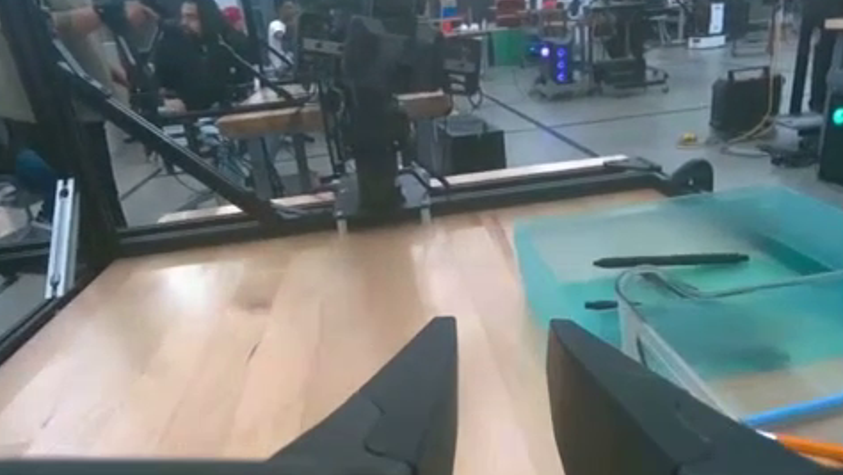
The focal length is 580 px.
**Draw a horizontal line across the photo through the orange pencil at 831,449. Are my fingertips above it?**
yes

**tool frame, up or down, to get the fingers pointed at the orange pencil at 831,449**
down

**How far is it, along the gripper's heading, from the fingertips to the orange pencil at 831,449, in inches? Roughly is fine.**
6

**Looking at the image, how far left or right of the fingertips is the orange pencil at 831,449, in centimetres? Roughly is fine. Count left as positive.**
-19

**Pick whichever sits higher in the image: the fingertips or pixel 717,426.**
the fingertips

